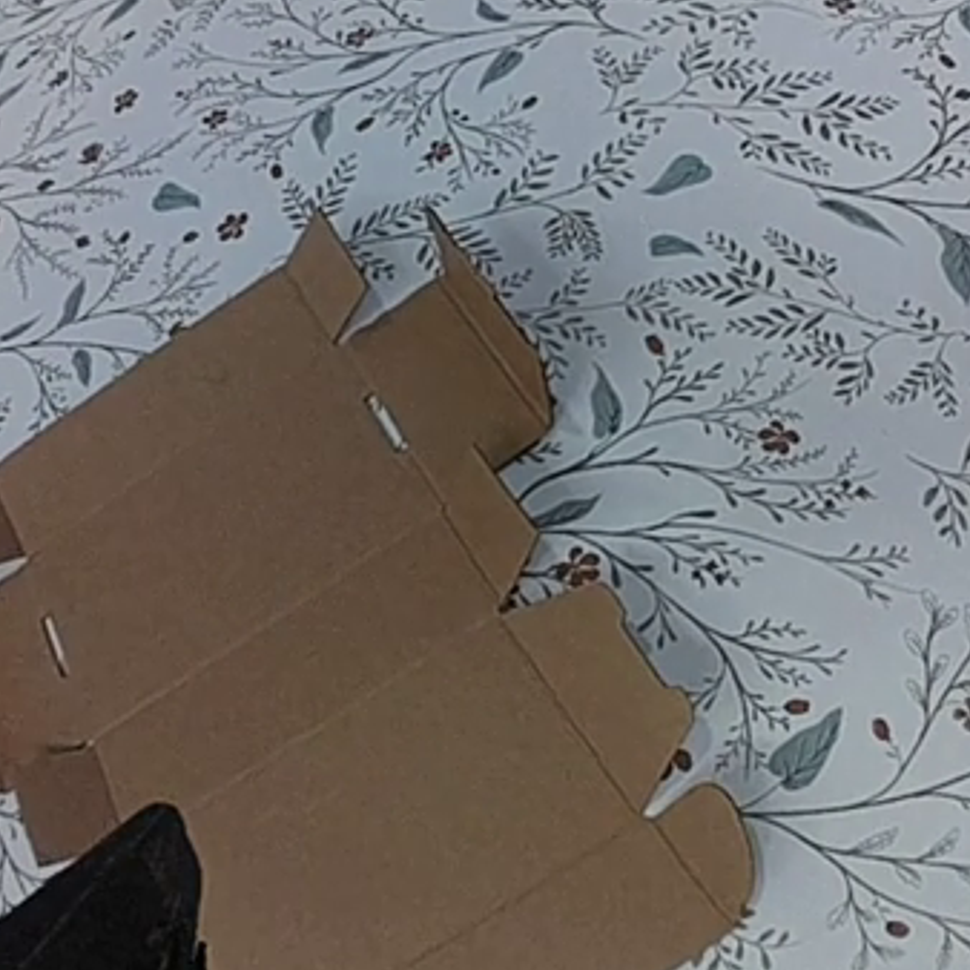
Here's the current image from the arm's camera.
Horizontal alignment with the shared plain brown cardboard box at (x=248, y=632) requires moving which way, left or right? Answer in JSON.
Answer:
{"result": "left"}
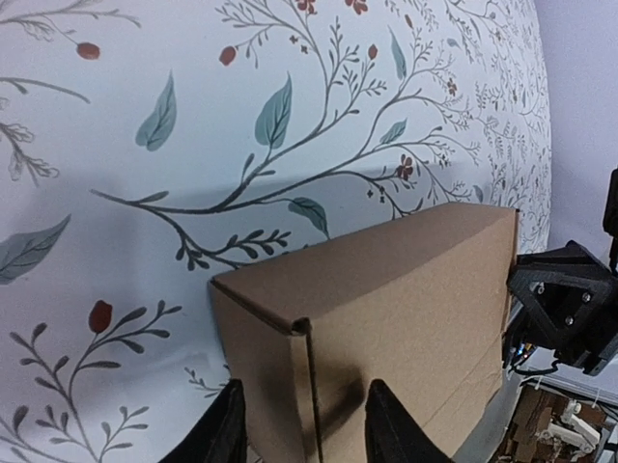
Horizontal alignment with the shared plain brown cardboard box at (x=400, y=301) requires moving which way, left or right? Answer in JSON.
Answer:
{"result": "right"}
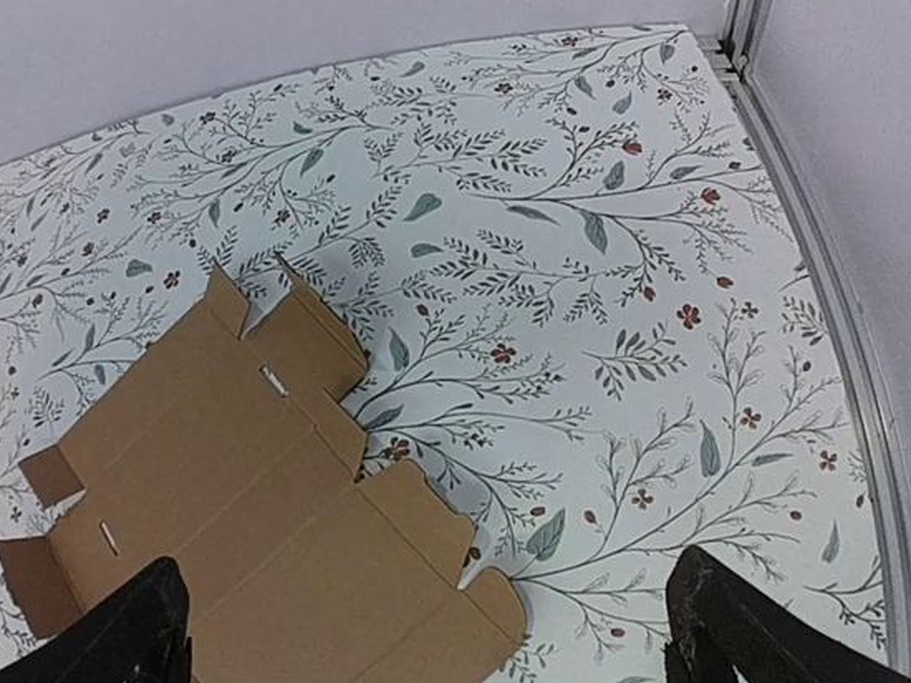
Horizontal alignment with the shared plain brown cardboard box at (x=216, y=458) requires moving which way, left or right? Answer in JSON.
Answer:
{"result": "left"}
